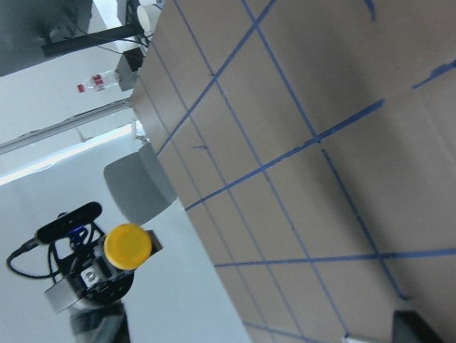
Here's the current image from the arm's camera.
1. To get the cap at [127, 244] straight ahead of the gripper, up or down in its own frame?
You'd move down.
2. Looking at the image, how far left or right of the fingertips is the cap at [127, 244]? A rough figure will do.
Close to 0.11 meters to the left.
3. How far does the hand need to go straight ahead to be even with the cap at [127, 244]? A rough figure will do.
0.24 meters along the approach axis.
